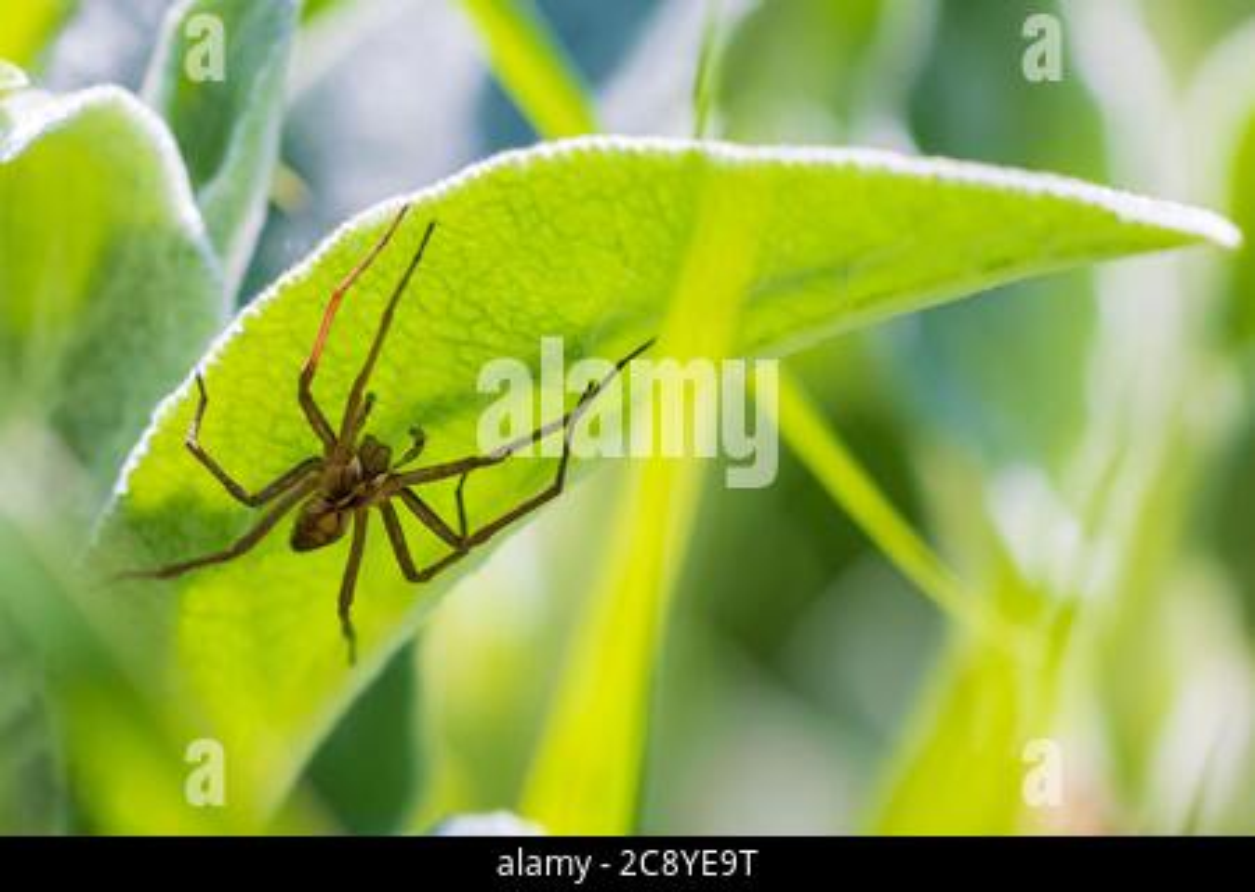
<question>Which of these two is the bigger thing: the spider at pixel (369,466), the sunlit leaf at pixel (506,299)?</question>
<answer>the sunlit leaf</answer>
